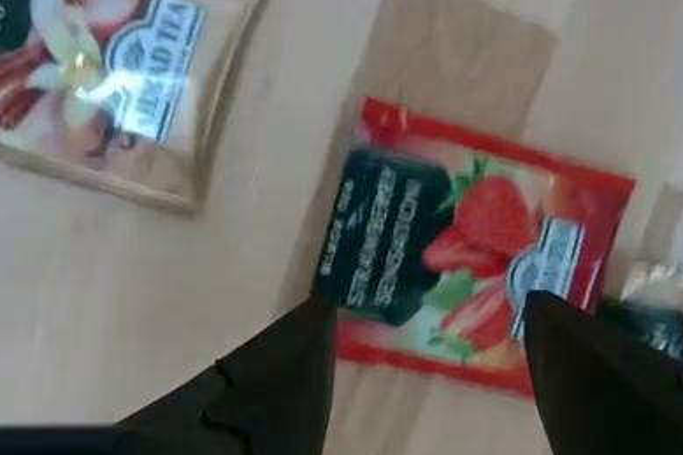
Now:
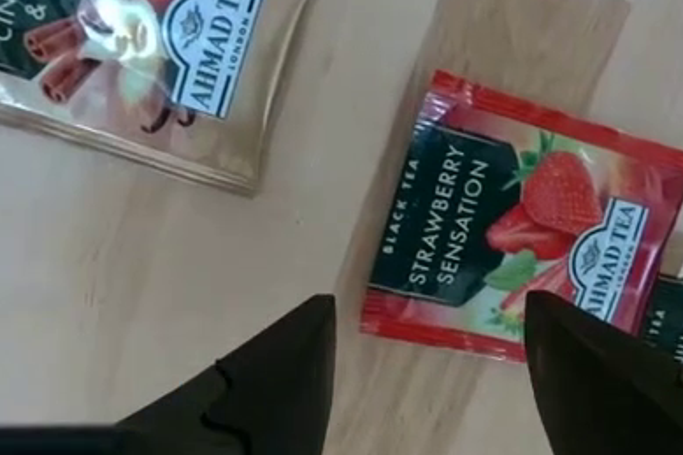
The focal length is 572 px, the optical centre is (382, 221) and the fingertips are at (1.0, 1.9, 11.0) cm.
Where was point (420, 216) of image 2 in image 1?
[357, 237]
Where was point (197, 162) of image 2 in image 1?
[140, 184]
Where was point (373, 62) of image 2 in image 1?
[309, 89]
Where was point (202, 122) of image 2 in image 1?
[143, 146]
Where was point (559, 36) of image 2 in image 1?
[490, 64]
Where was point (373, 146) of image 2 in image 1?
[310, 168]
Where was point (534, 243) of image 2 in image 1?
[470, 263]
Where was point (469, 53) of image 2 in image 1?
[402, 80]
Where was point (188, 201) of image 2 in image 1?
[132, 221]
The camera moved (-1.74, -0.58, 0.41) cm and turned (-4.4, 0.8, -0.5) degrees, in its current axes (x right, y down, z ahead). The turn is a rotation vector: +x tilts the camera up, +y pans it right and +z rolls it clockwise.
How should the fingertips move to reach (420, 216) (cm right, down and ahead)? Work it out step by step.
Match in image 1: (357, 237)
Lens distortion: small
Corrected for the turn = (357, 237) rotated by (4.4, -0.8, 0.5) degrees = (349, 193)
Disparity in x = 349 - 420 = -71 px
Pixels from centre = 349 - 382 = -33 px
Depth = (focal length * move right - pixels from centre * move ahead) / disparity = (572 * (-1.74) - (-33) * 0.41) / (-71) = (-995.28 - (-13.53)) / (-71) = -981.75 / (-71) = 13.8 cm
Right of the camera = (x - centre x) * depth / focal length = (420 - 382) * 13.8 / 572 = 0.9 cm
Down from the camera = (y - centre y) * depth / focal length = (216 - 221) * 13.8 / 572 = -0.1 cm
From the fingertips = (right, down, depth) - fingertips = (0.9, -0.1, 13.8) - (1.0, 1.9, 11.0) = (-0.1, -2.0, 2.8) cm
Between the fingers? no
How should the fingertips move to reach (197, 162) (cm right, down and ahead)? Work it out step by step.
Match in image 1: (140, 184)
Lens distortion: small
Corrected for the turn = (140, 184) rotated by (4.4, -0.8, 0.5) degrees = (129, 137)
Disparity in x = 129 - 197 = -68 px
Pixels from centre = 129 - 382 = -253 px
Depth = (focal length * move right - pixels from centre * move ahead) / disparity = (572 * (-1.74) - (-253) * 0.41) / (-68) = (-995.28 - (-103.73)) / (-68) = -891.55 / (-68) = 13.1 cm
Right of the camera = (x - centre x) * depth / focal length = (197 - 382) * 13.1 / 572 = -4.2 cm
Down from the camera = (y - centre y) * depth / focal length = (162 - 221) * 13.1 / 572 = -1.4 cm
From the fingertips = (right, down, depth) - fingertips = (-4.2, -1.4, 13.1) - (1.0, 1.9, 11.0) = (-5.2, -3.3, 2.1) cm
Between the fingers? no
